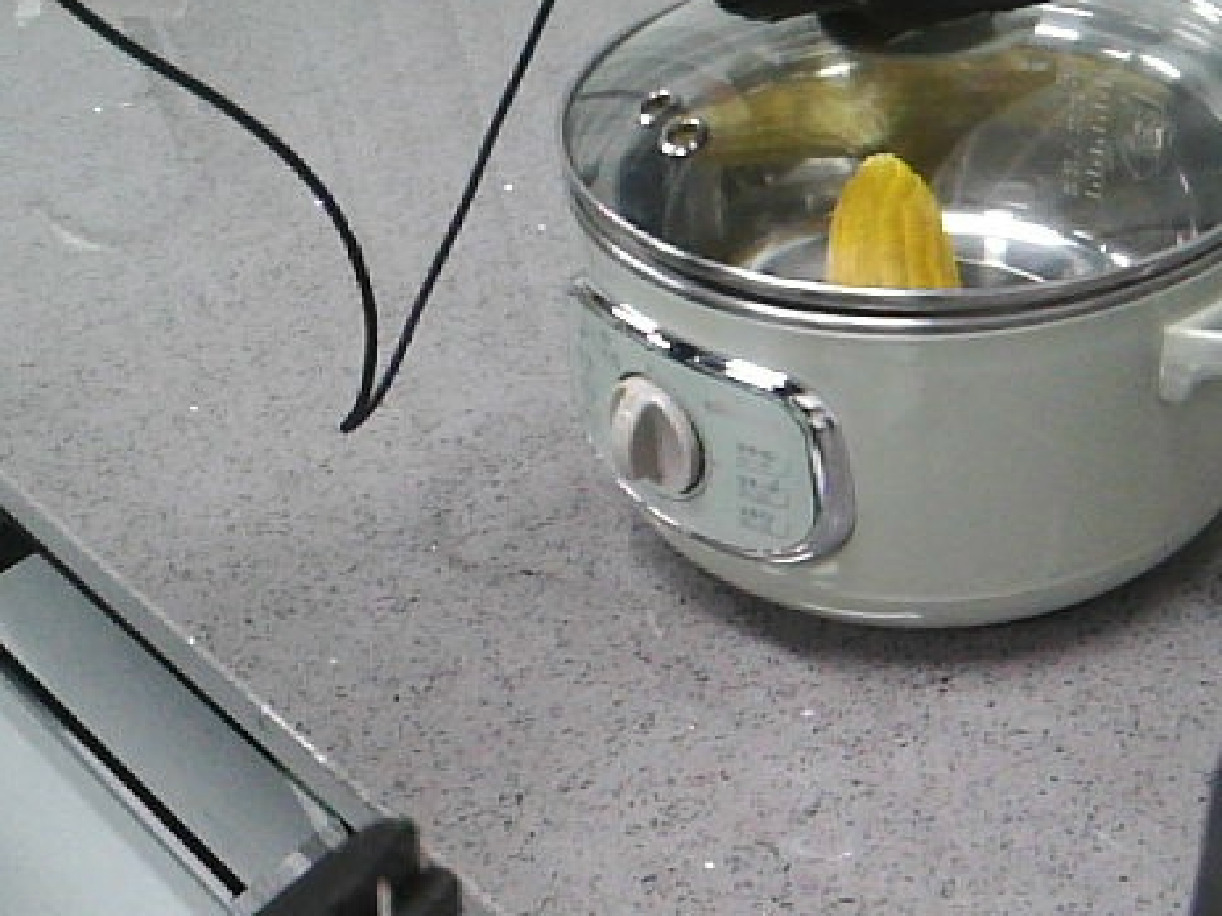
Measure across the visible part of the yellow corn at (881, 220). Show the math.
True span ≈ 4.0 cm
Endpoints: (832, 220), (940, 220)
Span in pixels = 940 - 832 = 108 px
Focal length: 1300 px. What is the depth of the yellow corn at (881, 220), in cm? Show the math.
Depth = focal length · true span / span in pixels = 1300 · 4.0 / 108 = 48.1 cm
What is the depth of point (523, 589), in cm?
47.6
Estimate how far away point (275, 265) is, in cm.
65.9
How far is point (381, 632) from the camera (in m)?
0.465
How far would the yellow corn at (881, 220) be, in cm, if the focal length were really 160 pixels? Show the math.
Depth = focal length · true span / span in pixels = 160 · 4.0 / 108 = 5.9 cm
